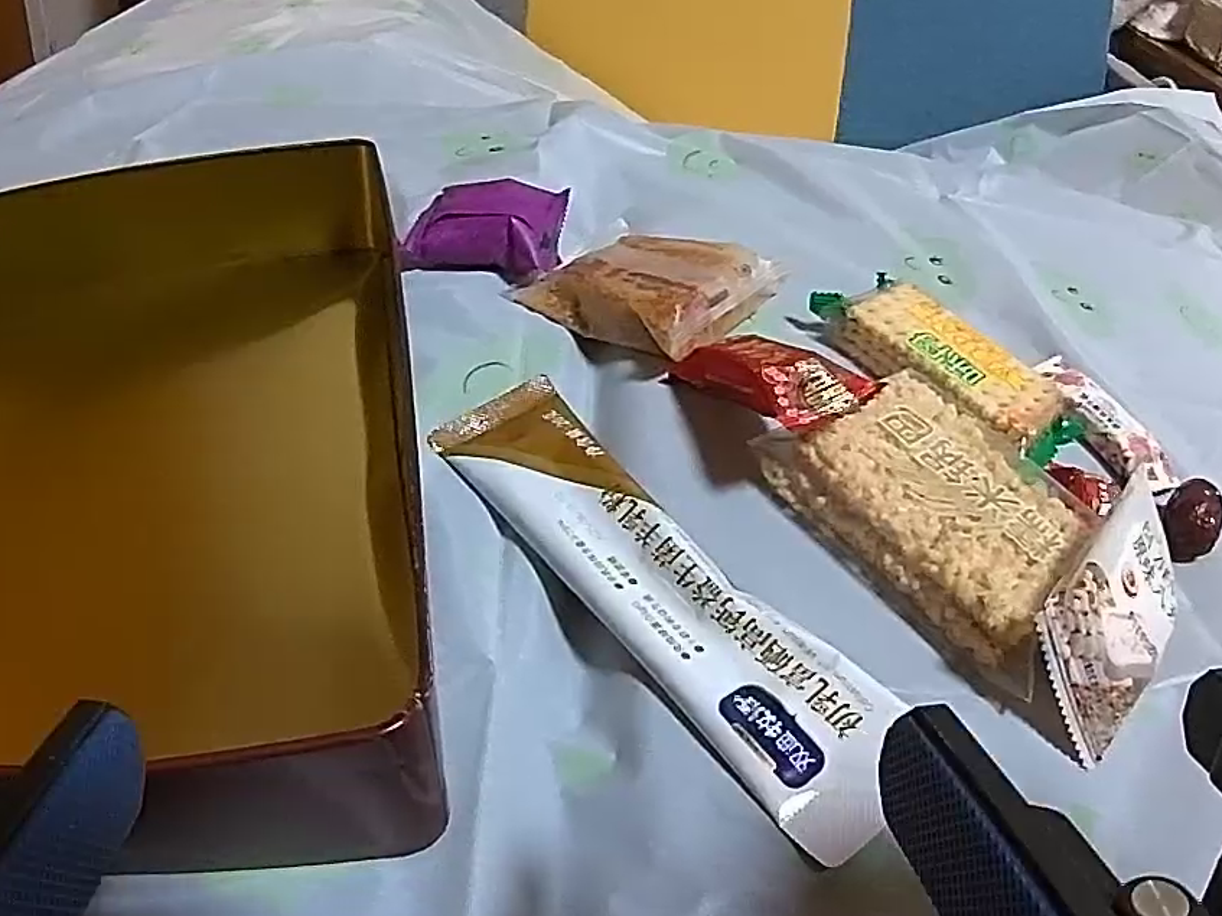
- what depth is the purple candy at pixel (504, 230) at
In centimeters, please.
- Approximately 34.1 centimeters
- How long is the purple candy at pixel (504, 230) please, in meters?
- Approximately 0.056 meters
